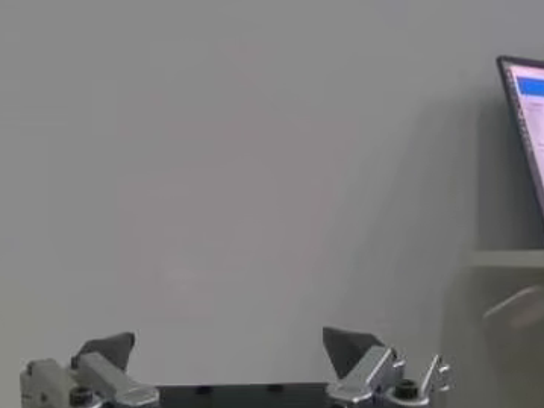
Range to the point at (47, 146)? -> 0.535 meters.
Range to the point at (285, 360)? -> 0.587 meters.
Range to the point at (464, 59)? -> 0.714 meters.
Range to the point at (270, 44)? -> 0.629 meters.
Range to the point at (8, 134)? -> 0.524 meters.
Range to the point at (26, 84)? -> 0.534 meters.
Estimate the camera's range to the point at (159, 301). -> 0.554 meters.
